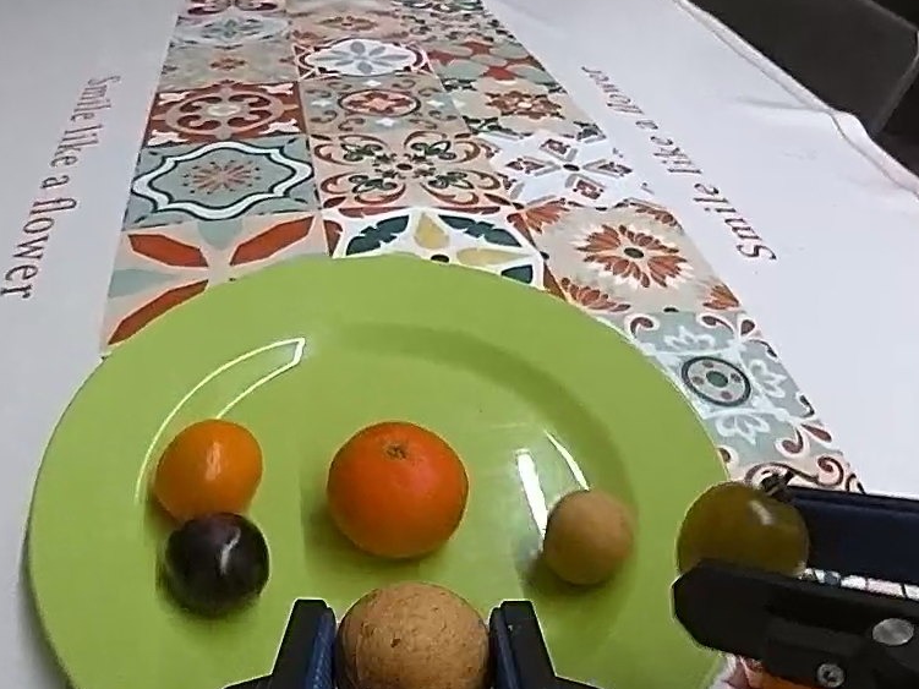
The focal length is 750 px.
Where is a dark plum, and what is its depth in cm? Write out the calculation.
Pixel: (217, 563)
Edges: (215, 514), (215, 619)
Apparent span = 619 - 514 = 105 px
True span ≈ 2.9 cm
Depth = focal length · true span / apparent span = 750 · 2.9 / 105 = 20.7 cm
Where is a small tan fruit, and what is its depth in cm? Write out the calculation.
Pixel: (586, 534)
Edges: (577, 587), (601, 492)
Apparent span = √((601 - 577)² + (587 - 492)²) = 98 px
True span ≈ 2.8 cm
Depth = focal length · true span / apparent span = 750 · 2.8 / 98 = 21.4 cm
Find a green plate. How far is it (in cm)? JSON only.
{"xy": [420, 361], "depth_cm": 27.8}
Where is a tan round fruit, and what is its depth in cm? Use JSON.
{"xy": [414, 670], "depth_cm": 10.4}
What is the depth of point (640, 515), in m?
0.229
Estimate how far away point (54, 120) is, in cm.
42.6
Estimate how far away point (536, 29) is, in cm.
60.4
